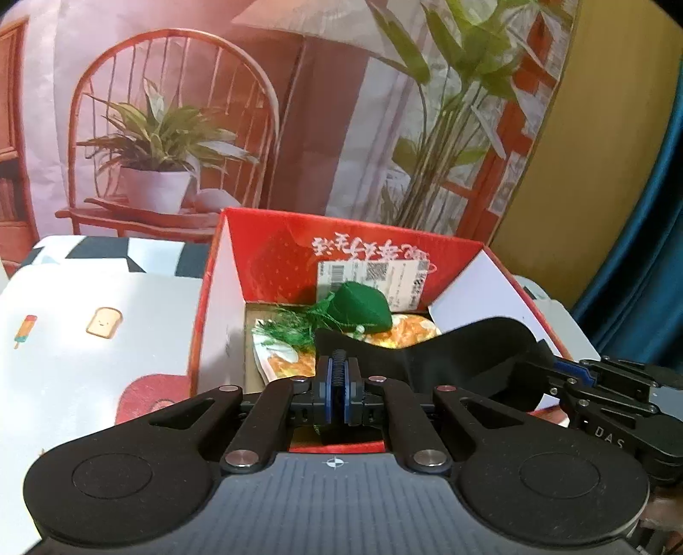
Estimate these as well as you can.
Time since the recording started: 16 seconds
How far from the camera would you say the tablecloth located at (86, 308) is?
29.3 cm, roughly.
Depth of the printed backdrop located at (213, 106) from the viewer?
Depth: 42.6 cm.
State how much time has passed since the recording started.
16 seconds
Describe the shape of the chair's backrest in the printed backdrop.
A rounded arch
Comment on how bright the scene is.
The scene is well lit, and the main objects are easy to see.
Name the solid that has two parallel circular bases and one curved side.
A cylinder
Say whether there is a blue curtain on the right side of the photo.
Yes, there is.
